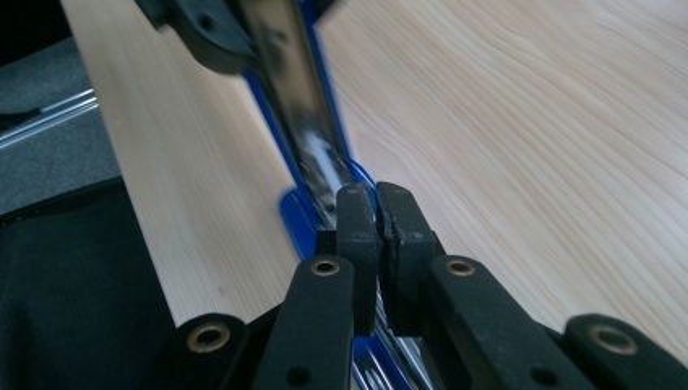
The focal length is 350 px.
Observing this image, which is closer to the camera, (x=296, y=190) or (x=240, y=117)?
(x=296, y=190)

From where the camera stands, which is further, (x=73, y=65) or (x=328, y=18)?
(x=73, y=65)

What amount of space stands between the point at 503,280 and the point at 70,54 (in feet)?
4.96

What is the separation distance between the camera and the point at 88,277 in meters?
0.21

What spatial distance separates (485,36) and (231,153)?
0.591ft

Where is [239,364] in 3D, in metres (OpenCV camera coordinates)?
(-0.015, 0.024, 0.050)

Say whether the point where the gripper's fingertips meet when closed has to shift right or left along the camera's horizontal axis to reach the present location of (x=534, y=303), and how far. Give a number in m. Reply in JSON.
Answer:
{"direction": "right", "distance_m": 0.078}

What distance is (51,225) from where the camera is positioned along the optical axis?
23.7 cm

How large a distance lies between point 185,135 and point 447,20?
0.615ft

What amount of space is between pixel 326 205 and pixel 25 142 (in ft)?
4.22

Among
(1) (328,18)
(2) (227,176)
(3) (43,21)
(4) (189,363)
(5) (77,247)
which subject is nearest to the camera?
(4) (189,363)

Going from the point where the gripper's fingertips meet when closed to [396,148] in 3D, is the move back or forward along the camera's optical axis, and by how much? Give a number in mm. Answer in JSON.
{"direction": "forward", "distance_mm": 85}

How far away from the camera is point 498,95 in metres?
0.21

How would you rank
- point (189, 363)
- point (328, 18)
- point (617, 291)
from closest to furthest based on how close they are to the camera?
point (189, 363) → point (617, 291) → point (328, 18)

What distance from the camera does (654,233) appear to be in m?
0.17

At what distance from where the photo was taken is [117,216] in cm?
23.8

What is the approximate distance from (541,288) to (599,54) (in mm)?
159

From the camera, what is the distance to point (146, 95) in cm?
22.7

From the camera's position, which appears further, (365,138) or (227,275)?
(365,138)

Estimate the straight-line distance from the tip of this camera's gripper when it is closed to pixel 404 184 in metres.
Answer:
0.08

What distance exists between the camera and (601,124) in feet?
0.65

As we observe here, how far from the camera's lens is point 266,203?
0.19 m

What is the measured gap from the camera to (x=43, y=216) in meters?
0.25

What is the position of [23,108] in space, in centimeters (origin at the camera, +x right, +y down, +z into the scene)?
(-98.8, -26.7, 108.3)

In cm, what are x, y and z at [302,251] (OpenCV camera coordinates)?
(-1.9, 2.6, 16.5)

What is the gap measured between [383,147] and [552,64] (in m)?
0.12

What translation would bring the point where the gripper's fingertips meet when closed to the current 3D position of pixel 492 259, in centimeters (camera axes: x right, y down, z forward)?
(6.2, 2.4, 5.6)
